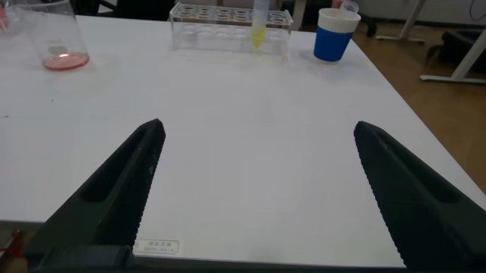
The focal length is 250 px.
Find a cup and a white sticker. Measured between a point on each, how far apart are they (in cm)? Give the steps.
Cup: pixel (338, 20), depth ≈ 45.3 cm
White sticker: pixel (164, 247), depth ≈ 21.9 cm
Gap in the image plane ≈ 40.3 cm
Depth gap = 45.3 − 21.9 = 23.4 cm
Total distance = √(gap in the image plane² + depth gap²) = √(40.3² + 23.4²) = 46.6 cm
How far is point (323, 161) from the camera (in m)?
0.31
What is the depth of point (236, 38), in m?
0.51
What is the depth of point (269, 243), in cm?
22.9
